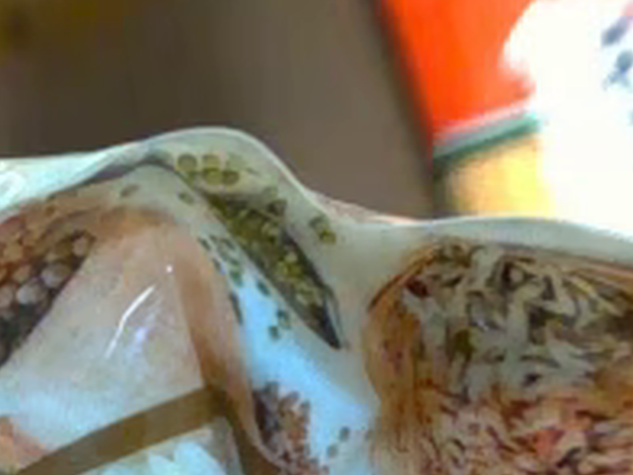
Q: i need the depth for pixel (50, 82)
A: ~202 mm
Q: Along the viewing direction, how far away is pixel (421, 69)?
A: ~201 mm
Q: Pixel (50, 82) from pixel (350, 169), distance?
A: ~62 mm
Q: What distance is there between pixel (421, 69) and pixel (595, 1)?
A: ~31 mm
Q: Camera distance of pixel (595, 1)?
A: ~191 mm
Q: Distance of pixel (350, 169) from the lens?
A: ~217 mm
Q: I'd like the distance from the camera to pixel (537, 82).
A: ~189 mm
